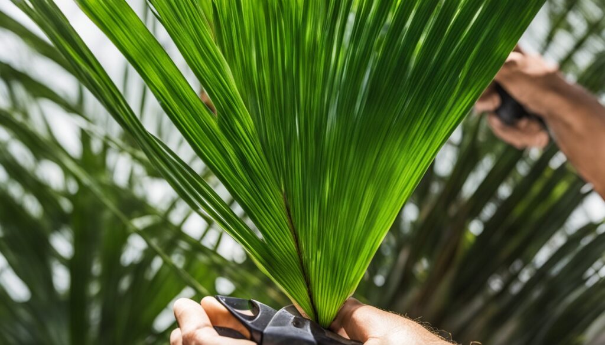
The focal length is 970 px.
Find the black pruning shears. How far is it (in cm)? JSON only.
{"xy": [513, 109], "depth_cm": 130.7}
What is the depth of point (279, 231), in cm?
83.1
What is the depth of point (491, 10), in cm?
78.8
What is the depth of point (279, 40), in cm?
79.8
